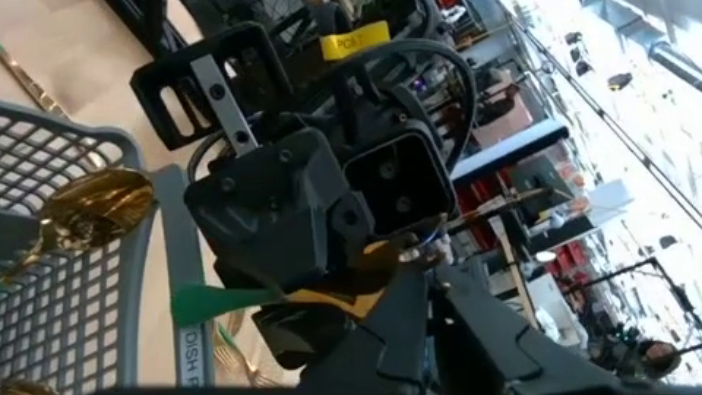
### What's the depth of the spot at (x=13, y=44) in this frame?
47.9 cm

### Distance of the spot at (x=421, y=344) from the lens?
6.8 cm

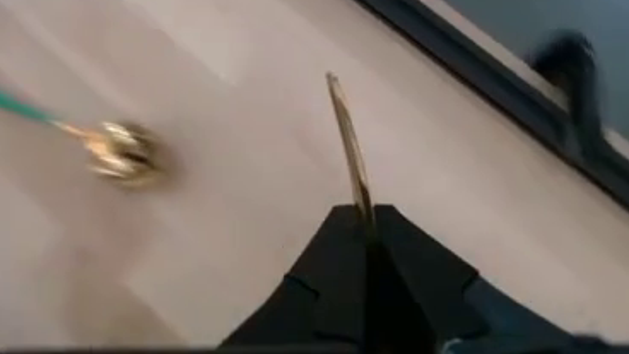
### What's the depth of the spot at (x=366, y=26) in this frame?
37.6 cm

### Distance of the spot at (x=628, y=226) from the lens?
35.7 cm

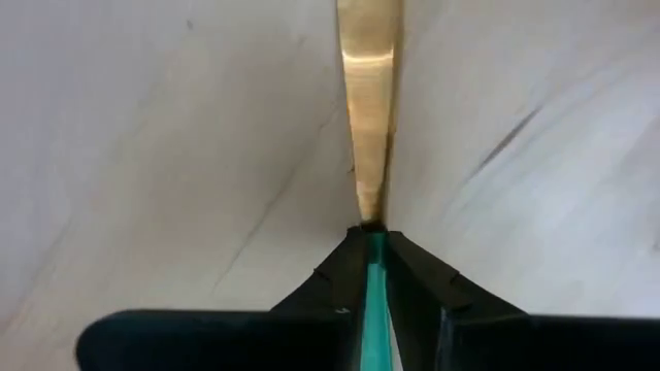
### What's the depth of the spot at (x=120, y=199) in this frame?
9.7 cm

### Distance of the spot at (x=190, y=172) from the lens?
9.8 cm

